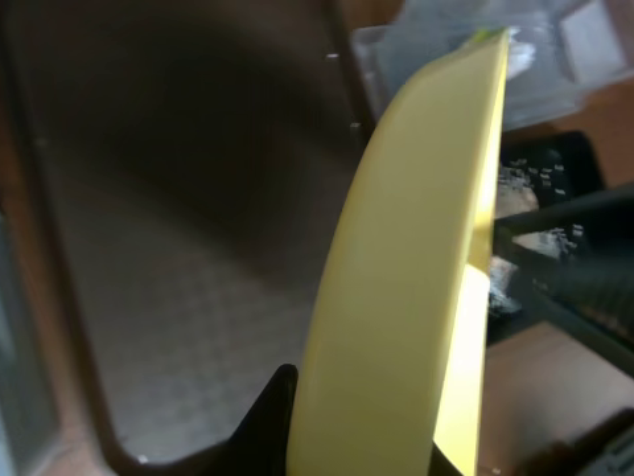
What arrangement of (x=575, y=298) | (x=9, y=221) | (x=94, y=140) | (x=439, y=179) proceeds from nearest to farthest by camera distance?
(x=439, y=179), (x=575, y=298), (x=9, y=221), (x=94, y=140)

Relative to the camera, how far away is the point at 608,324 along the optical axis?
16.8 centimetres

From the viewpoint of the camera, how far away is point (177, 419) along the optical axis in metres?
0.321

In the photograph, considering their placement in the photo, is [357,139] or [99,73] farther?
[357,139]

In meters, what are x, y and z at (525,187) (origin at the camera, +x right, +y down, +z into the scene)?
(0.243, -0.059, 0.496)

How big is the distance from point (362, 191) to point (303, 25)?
0.396m

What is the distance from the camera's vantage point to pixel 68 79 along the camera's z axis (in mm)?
329

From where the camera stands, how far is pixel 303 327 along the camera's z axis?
0.371 metres

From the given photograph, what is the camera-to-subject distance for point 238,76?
384mm

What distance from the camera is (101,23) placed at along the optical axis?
13.56 inches

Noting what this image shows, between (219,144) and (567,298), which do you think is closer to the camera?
(567,298)

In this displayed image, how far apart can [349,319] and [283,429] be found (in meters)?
0.020

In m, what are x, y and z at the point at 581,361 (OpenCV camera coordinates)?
(0.313, 0.146, 0.497)

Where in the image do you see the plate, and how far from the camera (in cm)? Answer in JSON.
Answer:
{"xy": [412, 265], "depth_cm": 6.7}

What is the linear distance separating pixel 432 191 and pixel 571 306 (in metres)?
0.134

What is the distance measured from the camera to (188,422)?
0.323m

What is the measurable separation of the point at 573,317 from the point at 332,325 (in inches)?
5.78

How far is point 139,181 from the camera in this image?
338mm
